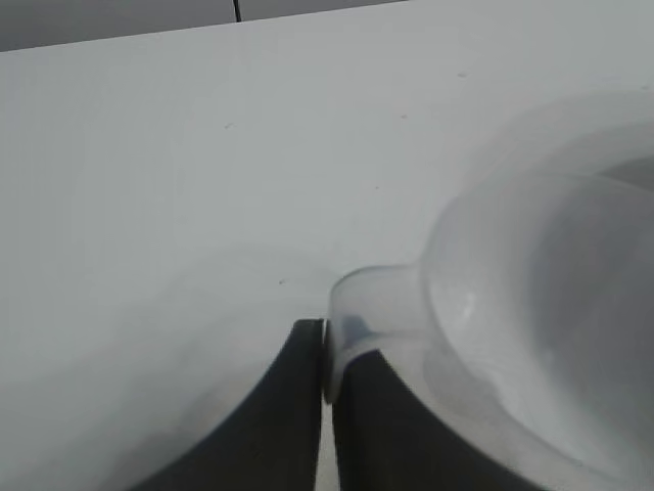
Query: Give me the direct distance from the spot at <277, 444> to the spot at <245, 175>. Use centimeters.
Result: 21.2 cm
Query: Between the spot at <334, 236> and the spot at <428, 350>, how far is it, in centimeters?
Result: 6.8 cm
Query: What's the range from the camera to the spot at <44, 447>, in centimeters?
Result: 18.2 cm
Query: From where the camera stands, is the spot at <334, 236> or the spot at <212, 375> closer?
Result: The spot at <212, 375>
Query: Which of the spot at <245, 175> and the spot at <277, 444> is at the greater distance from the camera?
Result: The spot at <245, 175>
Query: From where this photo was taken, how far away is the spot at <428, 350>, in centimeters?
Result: 20.5 cm
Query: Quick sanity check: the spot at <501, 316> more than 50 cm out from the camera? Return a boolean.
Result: False
